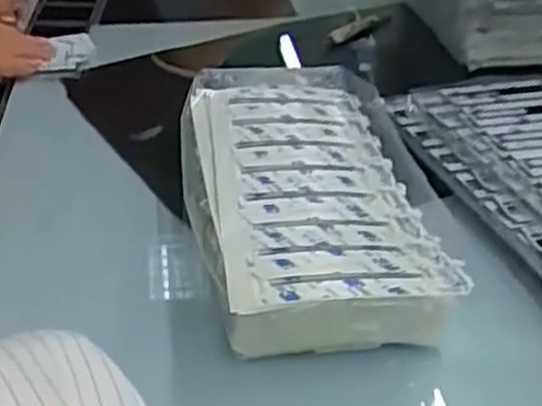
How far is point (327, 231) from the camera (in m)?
0.39
